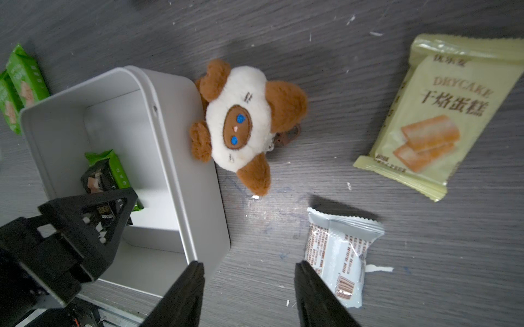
Could you work out how far sideways the hand must move to line up with the white packet at [341, 237]? Give it in centimetres.
6.6 cm right
Could you work out how far sideways the hand must move to line up with the plush toy at [253, 108]? Give it in centimetres.
0.2 cm left
Could you work out how far sideways the hand must move to line up with the green packet at [463, 75]? Give it in centimetres.
11.1 cm right
Where is the plush toy at [253, 108] vertically relative to where my hand is pointing, in the wrist camera image? Give it in centimetres.
6.5 cm up
